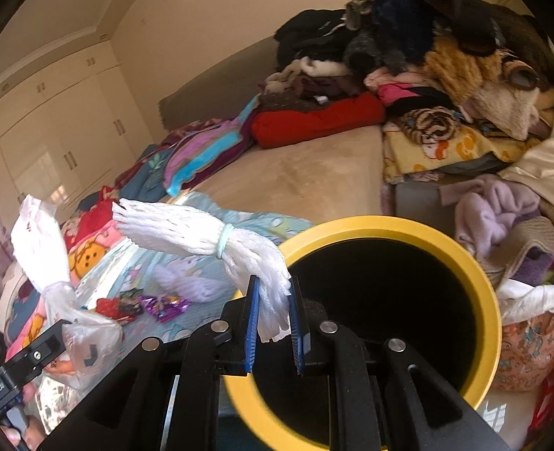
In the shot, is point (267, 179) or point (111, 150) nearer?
point (267, 179)

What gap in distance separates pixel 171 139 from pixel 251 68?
2.482ft

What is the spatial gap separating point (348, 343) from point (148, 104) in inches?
127.86

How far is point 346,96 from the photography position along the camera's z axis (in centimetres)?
75.4

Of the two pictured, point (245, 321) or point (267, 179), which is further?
point (267, 179)

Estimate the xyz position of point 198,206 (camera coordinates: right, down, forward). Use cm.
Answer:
(-22.6, -5.5, 61.8)

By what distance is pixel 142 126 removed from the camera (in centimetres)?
253.4

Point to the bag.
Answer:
(56, 266)

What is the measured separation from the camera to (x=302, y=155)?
0.657 meters

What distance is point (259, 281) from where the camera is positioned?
115 mm

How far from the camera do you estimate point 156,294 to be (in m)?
0.358

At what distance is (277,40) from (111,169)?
2.556m

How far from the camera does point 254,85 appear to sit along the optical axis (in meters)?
1.362

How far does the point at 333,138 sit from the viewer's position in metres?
0.693

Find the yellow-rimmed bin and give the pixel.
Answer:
(477, 279)

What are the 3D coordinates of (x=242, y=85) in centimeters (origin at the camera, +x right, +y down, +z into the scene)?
(-24.8, -102.6, 140.7)

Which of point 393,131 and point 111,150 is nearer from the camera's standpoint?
point 393,131

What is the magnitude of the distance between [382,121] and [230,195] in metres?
0.630

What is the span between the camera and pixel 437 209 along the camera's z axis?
1.967 ft
